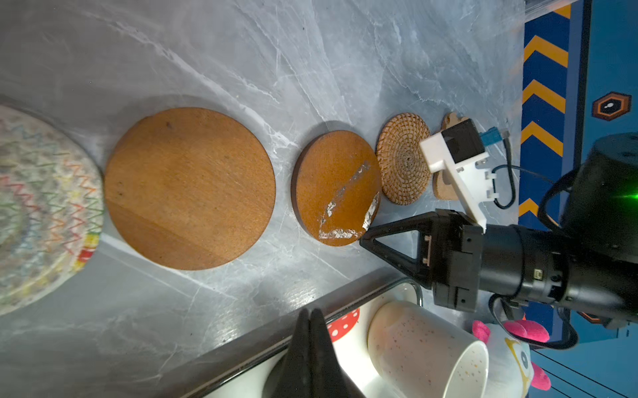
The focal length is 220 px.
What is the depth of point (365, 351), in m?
0.275
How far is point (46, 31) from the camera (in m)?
0.125
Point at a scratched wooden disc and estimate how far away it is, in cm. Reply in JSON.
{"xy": [335, 189], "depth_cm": 21.9}
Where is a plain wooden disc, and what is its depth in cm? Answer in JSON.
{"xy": [189, 181], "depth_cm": 15.6}
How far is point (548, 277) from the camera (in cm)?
17.0
